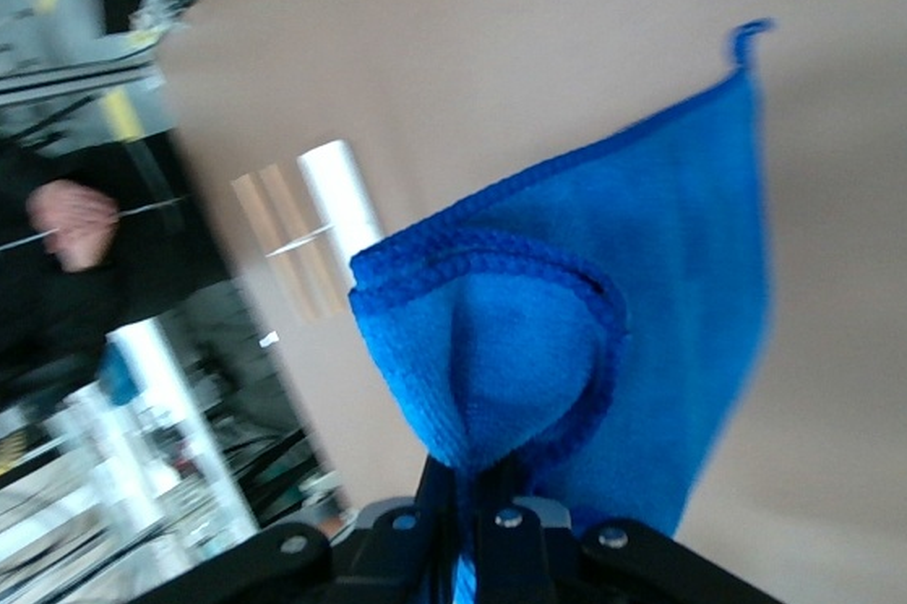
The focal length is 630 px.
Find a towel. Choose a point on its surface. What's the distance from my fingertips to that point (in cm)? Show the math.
Where the fingertips would meet: at (472, 468), depth: about 16.4 cm
Towel: at (565, 322), depth: about 15.4 cm
Forward = object depth - fingertip depth = 15.4 - 16.4 = -1.0 cm
Right of the fingertips: about 2.4 cm
Down from the fingertips: about -4.0 cm
Straight-line distance = sqrt(forward^2 + right^2 + down^2) = sqrt((-1.0)^2 + 2.4^2 + (-4.0)^2) = 4.8 cm
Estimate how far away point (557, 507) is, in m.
0.130
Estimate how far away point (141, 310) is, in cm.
138.0
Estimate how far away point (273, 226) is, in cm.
116.2
